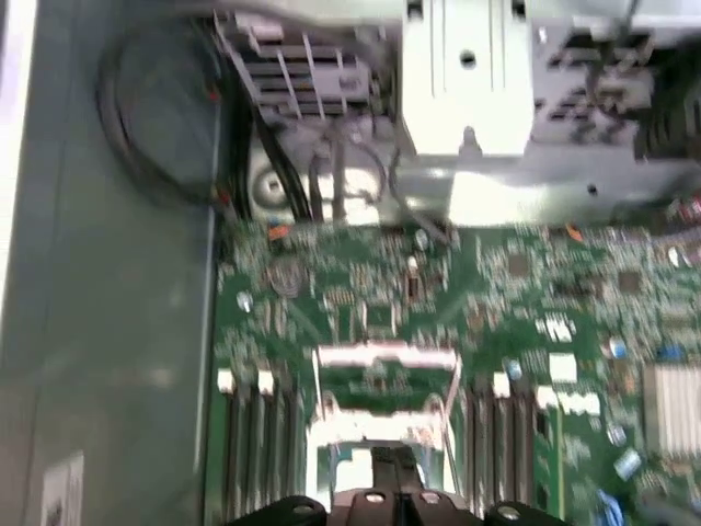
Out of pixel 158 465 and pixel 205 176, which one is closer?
pixel 158 465

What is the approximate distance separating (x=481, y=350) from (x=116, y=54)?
20.2 cm

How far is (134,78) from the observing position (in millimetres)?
151

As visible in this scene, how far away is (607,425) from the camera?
0.221 meters

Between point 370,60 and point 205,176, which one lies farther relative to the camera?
point 205,176

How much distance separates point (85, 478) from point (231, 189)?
0.158 m

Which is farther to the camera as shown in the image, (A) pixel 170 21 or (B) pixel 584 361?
(B) pixel 584 361

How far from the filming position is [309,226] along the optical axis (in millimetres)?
238

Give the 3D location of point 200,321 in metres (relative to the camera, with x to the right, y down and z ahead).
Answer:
(-0.077, 0.028, 0.223)

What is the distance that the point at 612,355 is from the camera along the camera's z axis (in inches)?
8.78

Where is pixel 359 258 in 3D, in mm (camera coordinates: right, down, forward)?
(5, -6, 235)

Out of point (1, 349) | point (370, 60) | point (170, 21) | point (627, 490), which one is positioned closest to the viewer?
point (1, 349)

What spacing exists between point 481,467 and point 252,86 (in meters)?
0.224

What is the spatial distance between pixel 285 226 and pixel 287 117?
66mm

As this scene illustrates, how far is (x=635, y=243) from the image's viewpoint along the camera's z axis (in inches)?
9.06

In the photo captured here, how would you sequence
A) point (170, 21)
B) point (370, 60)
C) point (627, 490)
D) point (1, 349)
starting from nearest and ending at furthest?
1. point (1, 349)
2. point (170, 21)
3. point (370, 60)
4. point (627, 490)

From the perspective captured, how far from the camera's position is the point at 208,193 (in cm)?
22.3

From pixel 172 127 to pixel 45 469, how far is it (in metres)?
0.134

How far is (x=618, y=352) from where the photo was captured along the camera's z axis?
222 millimetres

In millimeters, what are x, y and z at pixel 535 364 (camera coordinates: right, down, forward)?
(96, 50, 225)

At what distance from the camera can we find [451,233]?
0.234 m

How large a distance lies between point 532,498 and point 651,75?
0.209m

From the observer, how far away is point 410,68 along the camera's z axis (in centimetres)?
16.0
